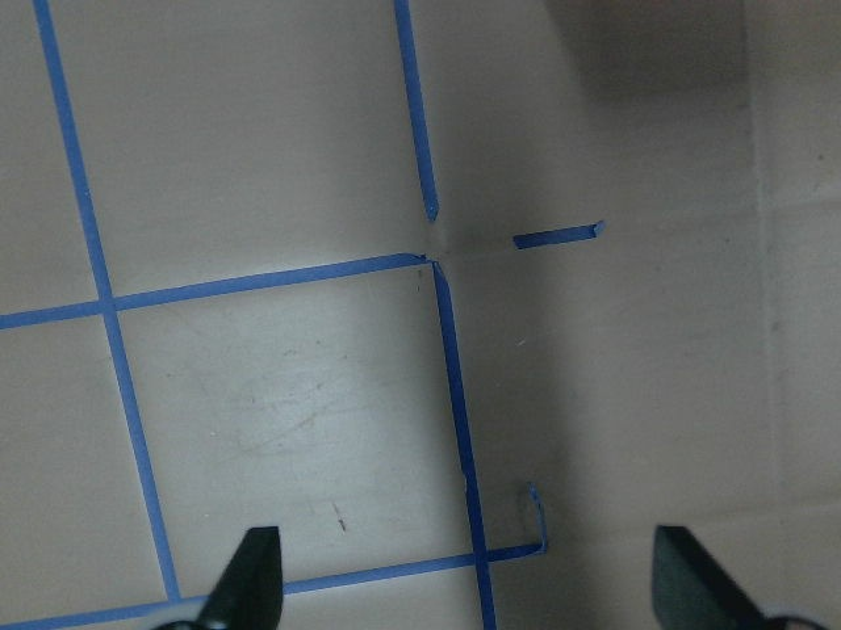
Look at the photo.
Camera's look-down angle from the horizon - 82 deg
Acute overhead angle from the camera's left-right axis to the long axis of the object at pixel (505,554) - 10 deg
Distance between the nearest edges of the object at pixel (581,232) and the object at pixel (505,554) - 23.2 cm
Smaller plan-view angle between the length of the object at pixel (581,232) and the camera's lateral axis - 9 deg
